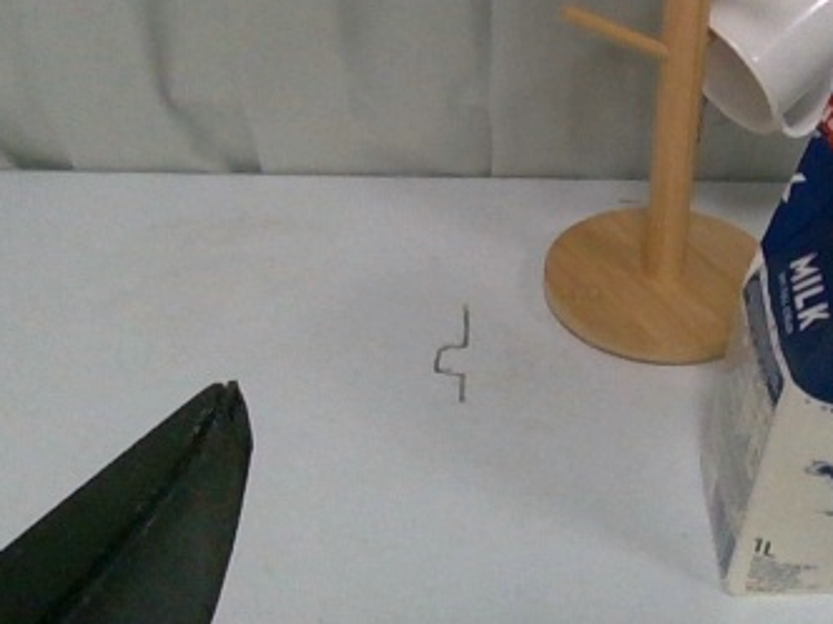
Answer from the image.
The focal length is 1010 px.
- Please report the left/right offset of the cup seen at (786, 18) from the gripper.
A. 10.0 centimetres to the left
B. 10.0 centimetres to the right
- B
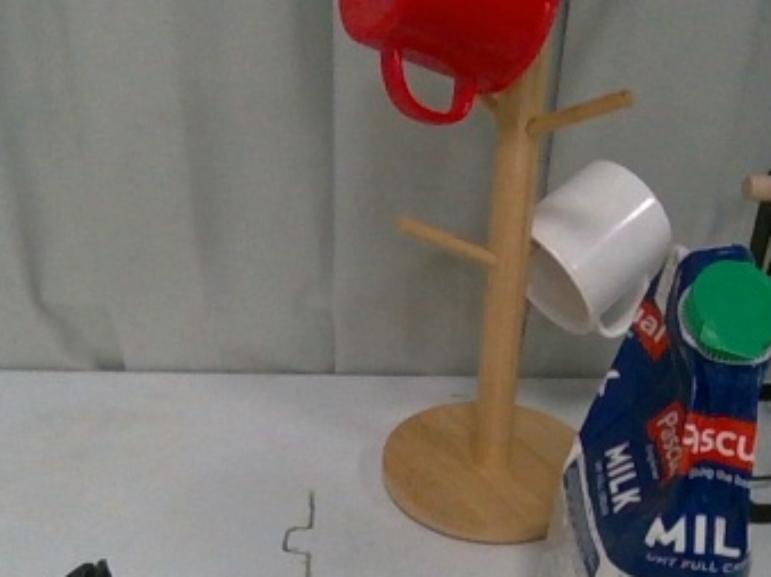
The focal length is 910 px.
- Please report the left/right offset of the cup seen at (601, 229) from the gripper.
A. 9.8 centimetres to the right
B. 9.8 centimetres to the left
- A
